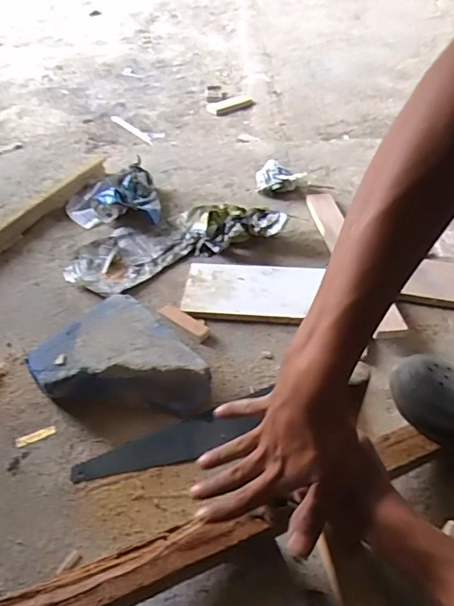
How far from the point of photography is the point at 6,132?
1.48 metres

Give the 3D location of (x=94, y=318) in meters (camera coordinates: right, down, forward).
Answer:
(-0.213, 0.026, 0.754)

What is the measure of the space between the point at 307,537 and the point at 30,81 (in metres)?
1.93

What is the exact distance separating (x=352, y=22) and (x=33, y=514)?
264.4 cm

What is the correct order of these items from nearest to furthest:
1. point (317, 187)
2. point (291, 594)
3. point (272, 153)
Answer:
point (291, 594) < point (317, 187) < point (272, 153)

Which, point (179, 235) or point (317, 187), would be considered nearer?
point (179, 235)

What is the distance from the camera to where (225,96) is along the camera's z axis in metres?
1.67

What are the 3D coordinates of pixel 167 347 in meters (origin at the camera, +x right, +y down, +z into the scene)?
(-0.091, 0.070, 0.710)

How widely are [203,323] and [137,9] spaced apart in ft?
7.54

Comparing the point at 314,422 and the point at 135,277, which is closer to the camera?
the point at 314,422

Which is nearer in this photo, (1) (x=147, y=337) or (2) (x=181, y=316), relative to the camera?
(1) (x=147, y=337)

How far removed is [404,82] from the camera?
1.81 metres

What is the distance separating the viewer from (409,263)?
317 millimetres

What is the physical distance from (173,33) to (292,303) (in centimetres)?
190.8

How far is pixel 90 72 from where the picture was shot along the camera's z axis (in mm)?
1856

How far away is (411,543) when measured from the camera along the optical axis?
0.34m

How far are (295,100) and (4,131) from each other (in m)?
0.97

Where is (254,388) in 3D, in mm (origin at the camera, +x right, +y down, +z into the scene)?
(44, 137, 737)

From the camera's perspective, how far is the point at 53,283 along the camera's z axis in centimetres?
93.6

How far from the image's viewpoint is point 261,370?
0.77m

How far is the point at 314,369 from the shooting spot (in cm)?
30.8

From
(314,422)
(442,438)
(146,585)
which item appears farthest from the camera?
(442,438)

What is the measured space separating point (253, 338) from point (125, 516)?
0.36 metres
